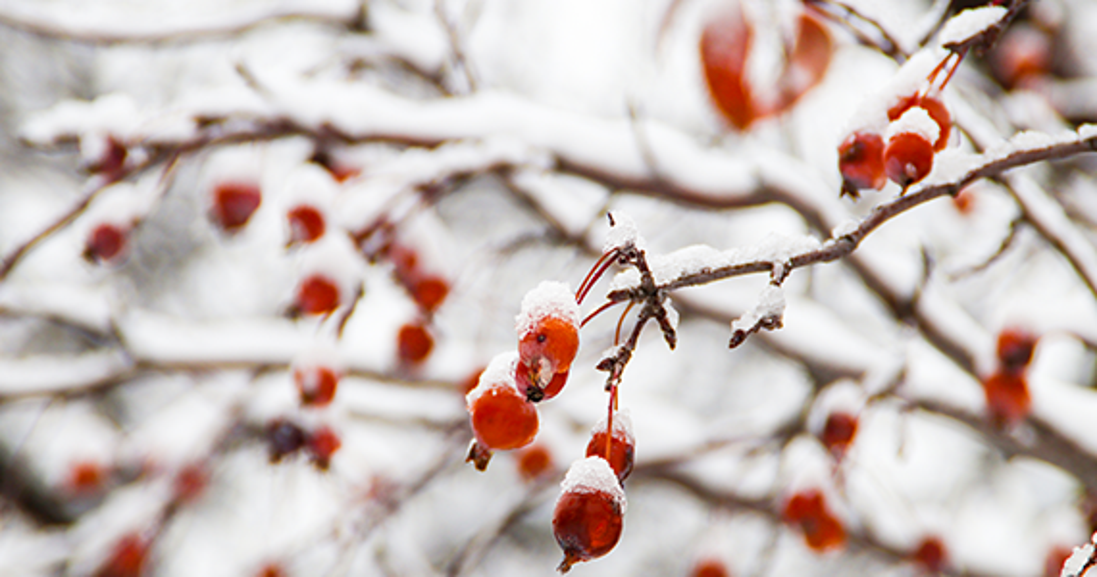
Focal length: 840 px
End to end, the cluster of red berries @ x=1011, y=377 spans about 2 centimeters.
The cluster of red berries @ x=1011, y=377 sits 19 centimeters from the camera.
